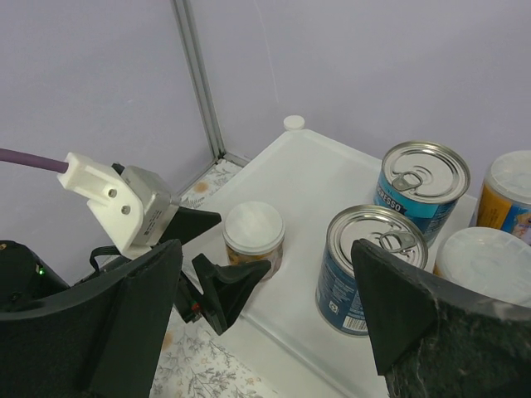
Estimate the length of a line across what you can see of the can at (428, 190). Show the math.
True size ≈ 8.3 cm
Edges: (382, 160), (454, 207)
Apparent size = √((454 − 382)² + (207 − 160)²) = 86 px
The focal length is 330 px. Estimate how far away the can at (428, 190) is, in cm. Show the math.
Distance from the camera = focal length × true size ÷ apparent size = 330 × 8.3 ÷ 86 = 31.8 cm
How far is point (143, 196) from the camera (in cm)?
21.5
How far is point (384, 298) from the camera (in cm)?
10.6
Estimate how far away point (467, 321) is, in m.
0.062
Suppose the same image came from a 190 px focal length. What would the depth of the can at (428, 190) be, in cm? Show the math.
Distance from the camera = focal length × true size ÷ apparent size = 190 × 8.3 ÷ 86 = 18.3 cm
